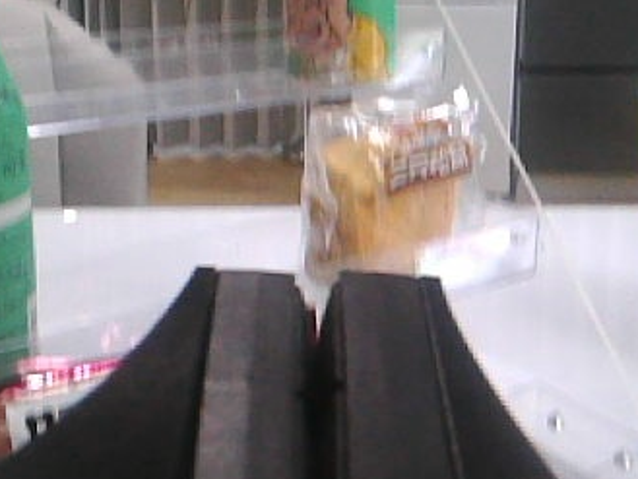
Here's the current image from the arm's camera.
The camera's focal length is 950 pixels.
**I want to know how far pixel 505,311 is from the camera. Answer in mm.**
724 millimeters.

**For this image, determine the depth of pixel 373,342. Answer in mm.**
99 millimeters.

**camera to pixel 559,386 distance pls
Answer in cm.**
61.4 centimeters.

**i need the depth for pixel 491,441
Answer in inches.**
3.4 inches.

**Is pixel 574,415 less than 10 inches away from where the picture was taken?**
No.

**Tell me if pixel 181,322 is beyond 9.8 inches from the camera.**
No.

